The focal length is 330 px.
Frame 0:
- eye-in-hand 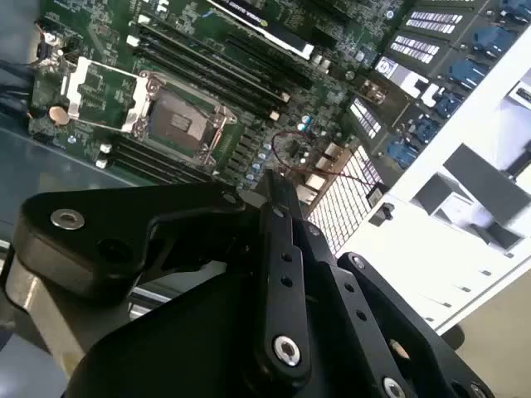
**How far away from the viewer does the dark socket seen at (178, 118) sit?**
33.7 centimetres

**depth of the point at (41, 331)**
6.7 centimetres

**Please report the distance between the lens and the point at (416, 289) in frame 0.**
50.2 centimetres

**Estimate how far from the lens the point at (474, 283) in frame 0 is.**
49.6 centimetres

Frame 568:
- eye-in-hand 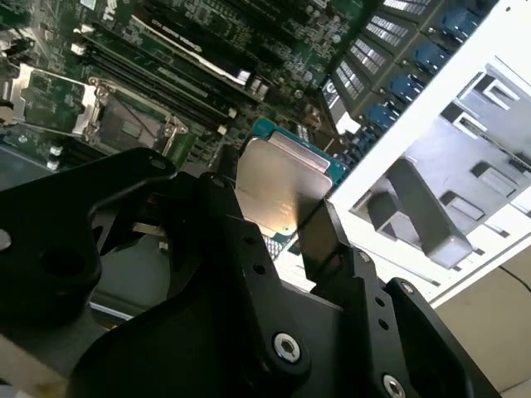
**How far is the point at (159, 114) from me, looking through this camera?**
33.0 centimetres

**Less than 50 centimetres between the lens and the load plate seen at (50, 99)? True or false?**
true

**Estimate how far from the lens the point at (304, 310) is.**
8.2 centimetres

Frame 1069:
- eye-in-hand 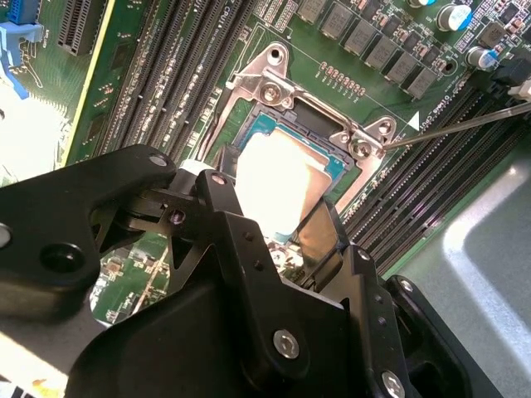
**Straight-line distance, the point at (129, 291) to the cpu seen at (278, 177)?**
11.7 centimetres

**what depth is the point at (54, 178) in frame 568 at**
7.8 centimetres

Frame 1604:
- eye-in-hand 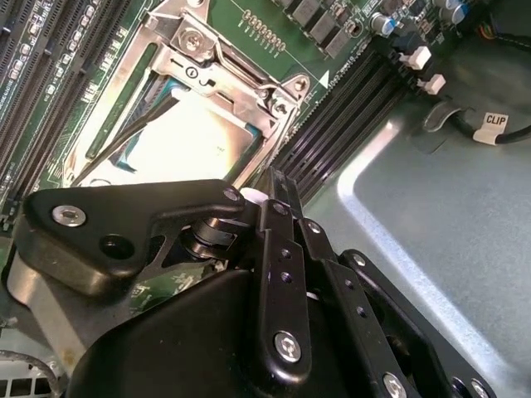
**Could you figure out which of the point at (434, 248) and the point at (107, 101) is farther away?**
the point at (434, 248)

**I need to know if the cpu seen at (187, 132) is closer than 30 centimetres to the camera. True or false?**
true

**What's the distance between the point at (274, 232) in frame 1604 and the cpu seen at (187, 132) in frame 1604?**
5.9 centimetres

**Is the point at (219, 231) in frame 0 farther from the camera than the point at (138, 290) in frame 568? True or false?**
false

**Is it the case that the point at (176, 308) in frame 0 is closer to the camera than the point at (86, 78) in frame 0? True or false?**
true

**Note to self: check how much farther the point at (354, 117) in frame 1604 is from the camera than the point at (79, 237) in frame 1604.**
10.3 centimetres

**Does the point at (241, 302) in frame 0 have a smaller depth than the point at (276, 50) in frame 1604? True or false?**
true

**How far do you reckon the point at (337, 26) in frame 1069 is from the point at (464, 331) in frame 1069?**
13.4 centimetres

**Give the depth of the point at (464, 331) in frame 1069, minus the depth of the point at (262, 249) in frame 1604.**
4.7 centimetres

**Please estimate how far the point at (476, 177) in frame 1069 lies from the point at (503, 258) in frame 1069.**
3.8 centimetres

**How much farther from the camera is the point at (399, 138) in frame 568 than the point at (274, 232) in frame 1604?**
8.0 centimetres

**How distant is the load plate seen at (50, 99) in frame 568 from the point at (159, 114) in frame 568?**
10.9 centimetres

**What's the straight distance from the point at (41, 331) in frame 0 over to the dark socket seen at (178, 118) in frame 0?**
29.5 centimetres

